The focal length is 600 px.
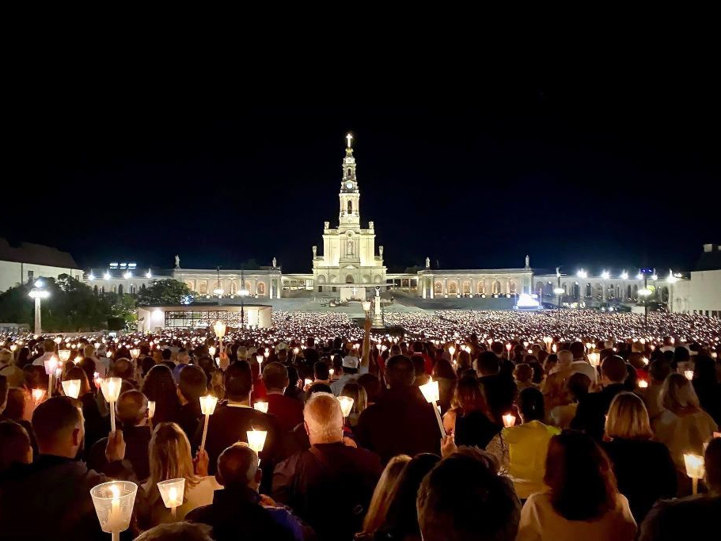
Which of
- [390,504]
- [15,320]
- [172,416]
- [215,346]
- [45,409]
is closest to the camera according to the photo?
[390,504]

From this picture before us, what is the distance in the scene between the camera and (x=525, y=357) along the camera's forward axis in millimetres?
11757

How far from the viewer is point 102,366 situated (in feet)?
35.1

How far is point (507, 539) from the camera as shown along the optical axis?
227cm

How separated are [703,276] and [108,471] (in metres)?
79.5

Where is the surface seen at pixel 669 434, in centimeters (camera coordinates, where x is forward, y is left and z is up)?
(536, -274, -146)

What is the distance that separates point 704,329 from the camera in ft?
90.7

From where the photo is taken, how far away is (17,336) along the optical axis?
85.5 feet

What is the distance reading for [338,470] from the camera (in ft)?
13.0

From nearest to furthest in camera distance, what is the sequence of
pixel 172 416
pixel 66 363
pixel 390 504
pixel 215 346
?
pixel 390 504
pixel 172 416
pixel 66 363
pixel 215 346

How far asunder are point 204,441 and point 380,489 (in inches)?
84.2

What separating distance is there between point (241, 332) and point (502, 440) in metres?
21.5

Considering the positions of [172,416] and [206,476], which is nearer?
[206,476]

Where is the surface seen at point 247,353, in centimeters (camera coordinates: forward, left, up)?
(1368, 260, -191)

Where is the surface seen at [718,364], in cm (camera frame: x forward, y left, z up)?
(964, -571, -151)

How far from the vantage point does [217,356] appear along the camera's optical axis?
48.2 feet

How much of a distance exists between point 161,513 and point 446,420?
8.82 feet

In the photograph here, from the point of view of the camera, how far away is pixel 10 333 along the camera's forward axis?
27.7 metres

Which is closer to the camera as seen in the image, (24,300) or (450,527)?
(450,527)

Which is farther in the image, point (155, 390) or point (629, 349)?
point (629, 349)

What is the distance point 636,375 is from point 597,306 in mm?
73258

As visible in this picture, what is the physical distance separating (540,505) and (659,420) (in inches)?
113

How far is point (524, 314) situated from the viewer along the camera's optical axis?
5387cm
